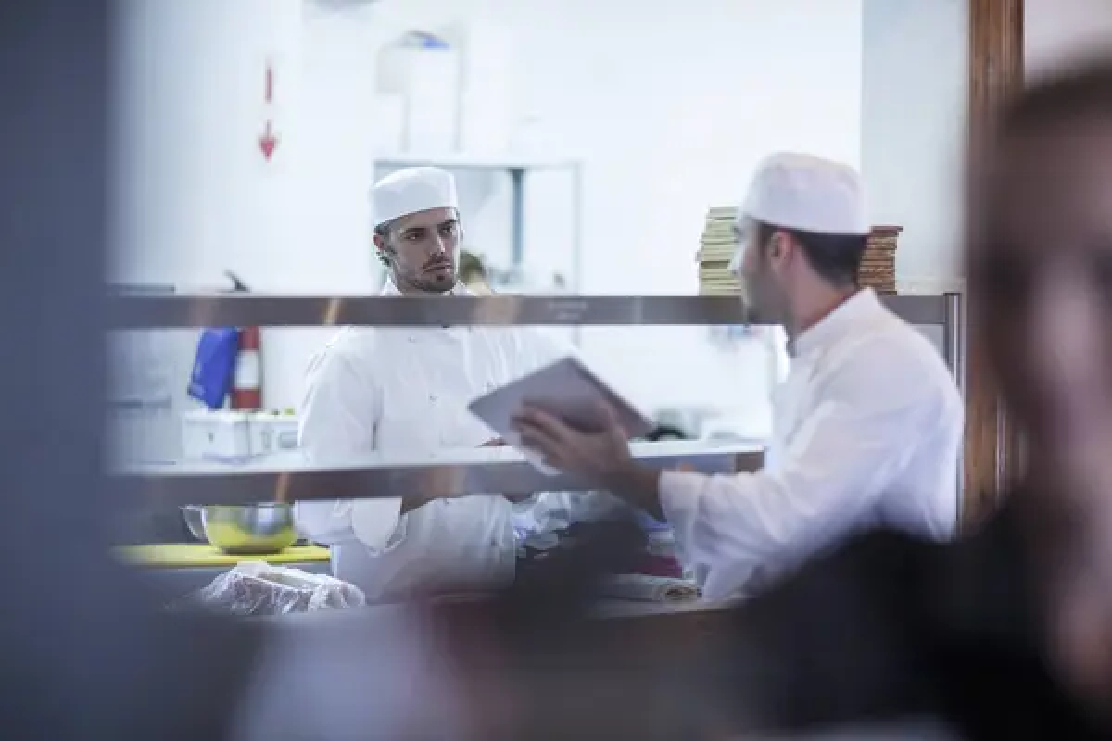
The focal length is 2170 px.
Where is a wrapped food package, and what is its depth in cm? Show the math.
Position in the image: (273, 591)
Opposite edges: (171, 606), (360, 591)
Span in pixels = sqrt((360 - 171)^2 + (606 - 591)^2) = 190 px
Actual span: about 34.3 cm
Distance = focal length * actual span / span in pixels = 2170 * 34.3 / 190 = 391.7 cm
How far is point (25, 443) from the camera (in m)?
1.954
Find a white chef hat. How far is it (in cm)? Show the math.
Position in the image: (807, 195)
Opposite edges: (749, 186), (864, 204)
Span in pixels = sqrt((864 - 749)^2 + (204 - 186)^2) = 116 px
Actual span: about 19.0 cm
Distance = focal length * actual span / span in pixels = 2170 * 19.0 / 116 = 355.4 cm
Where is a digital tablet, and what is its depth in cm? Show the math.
Position in the image: (558, 401)
Opposite edges: (471, 402), (651, 423)
Span in pixels = sqrt((651 - 471)^2 + (423 - 402)^2) = 181 px
Actual span: about 26.4 cm
Distance = focal length * actual span / span in pixels = 2170 * 26.4 / 181 = 316.5 cm
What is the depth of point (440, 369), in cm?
527.7
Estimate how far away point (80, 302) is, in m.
1.970
